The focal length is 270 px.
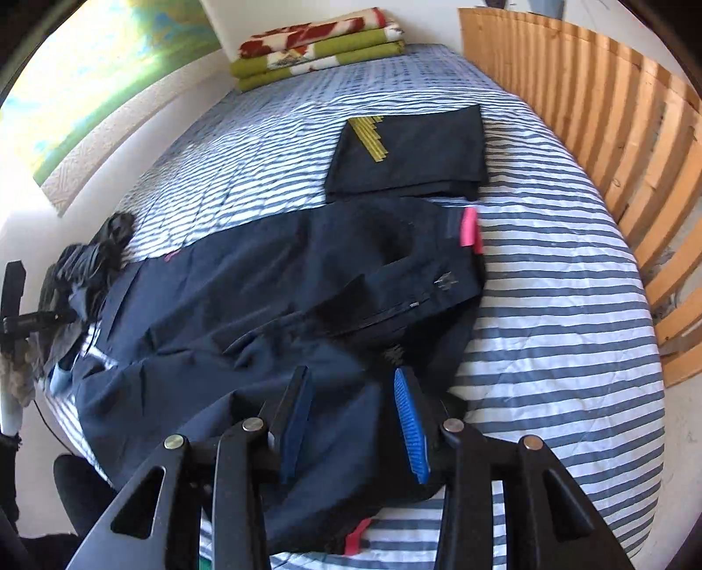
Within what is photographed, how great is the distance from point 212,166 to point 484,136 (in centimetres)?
58.8

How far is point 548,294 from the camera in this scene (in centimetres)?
21.9

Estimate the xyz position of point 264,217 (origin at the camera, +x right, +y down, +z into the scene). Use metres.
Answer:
(-0.127, -0.126, 0.368)

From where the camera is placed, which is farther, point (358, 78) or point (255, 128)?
point (358, 78)

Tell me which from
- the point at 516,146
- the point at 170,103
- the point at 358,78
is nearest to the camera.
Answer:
the point at 516,146

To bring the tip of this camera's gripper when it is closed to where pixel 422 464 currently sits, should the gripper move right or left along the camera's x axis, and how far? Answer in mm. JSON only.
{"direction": "right", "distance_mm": 19}

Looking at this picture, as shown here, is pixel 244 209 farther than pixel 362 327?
Yes

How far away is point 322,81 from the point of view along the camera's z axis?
2.546 ft

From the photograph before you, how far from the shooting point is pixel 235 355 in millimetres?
245

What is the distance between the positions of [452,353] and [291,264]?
0.629 ft

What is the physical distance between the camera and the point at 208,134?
0.77 meters

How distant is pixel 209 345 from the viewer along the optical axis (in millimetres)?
259

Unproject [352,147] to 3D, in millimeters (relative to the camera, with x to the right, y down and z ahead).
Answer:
(2, -232, 357)

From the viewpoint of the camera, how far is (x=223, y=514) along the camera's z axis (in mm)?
41

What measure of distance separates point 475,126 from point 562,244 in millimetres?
219

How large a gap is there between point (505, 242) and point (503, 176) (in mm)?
123

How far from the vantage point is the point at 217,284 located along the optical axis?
1.023 ft

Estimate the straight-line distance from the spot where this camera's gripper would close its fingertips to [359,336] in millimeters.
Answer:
94

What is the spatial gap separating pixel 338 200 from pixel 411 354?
209 millimetres

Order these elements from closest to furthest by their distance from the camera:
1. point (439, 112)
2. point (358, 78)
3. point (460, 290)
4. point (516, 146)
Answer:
point (460, 290), point (516, 146), point (439, 112), point (358, 78)

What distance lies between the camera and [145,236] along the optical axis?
18.90 inches

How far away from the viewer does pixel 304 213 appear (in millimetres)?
325

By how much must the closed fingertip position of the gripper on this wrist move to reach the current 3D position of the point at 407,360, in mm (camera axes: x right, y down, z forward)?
(45, 11, 90)

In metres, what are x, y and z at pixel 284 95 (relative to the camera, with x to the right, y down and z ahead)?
(-0.254, -0.790, 0.782)

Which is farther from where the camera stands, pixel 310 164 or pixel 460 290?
pixel 310 164

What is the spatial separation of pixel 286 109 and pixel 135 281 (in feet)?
2.11

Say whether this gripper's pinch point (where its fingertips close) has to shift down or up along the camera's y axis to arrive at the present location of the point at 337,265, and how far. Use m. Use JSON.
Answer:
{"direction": "up", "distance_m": 0.074}
